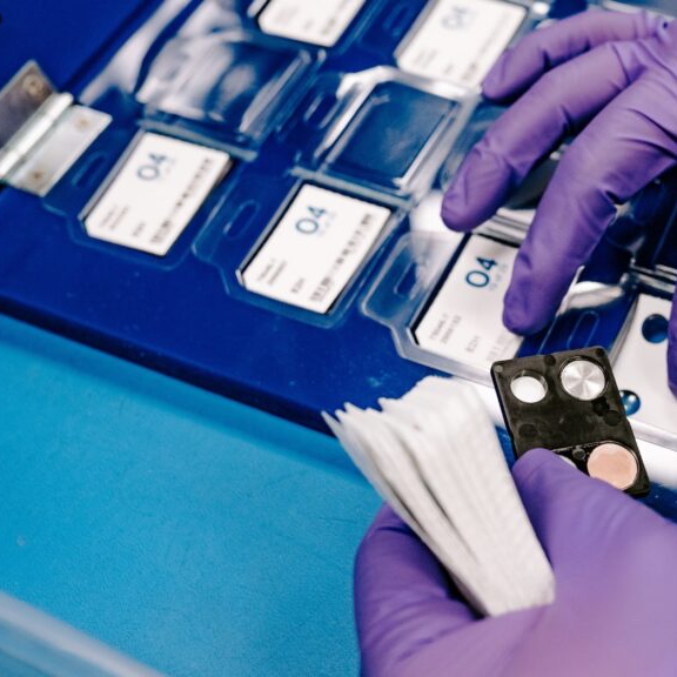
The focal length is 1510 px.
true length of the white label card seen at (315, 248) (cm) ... 4.8
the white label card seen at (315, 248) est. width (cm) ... 3.2
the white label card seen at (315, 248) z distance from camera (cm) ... 50.3
